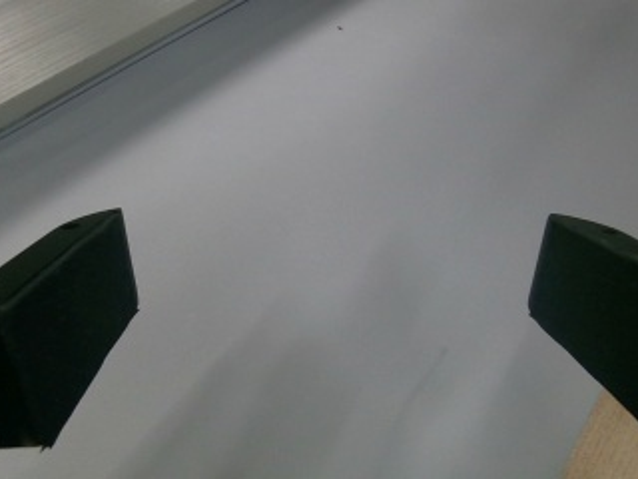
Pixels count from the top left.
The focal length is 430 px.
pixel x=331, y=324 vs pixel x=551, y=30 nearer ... Pixel x=331, y=324
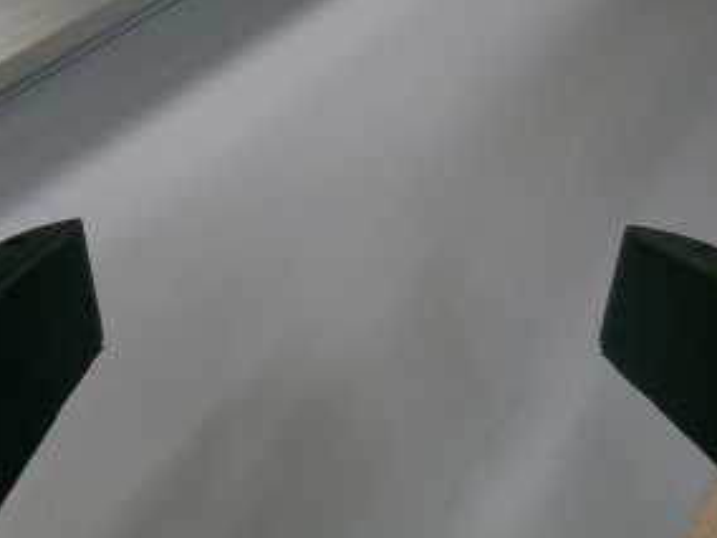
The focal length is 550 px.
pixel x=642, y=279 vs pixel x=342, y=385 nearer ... Pixel x=642, y=279
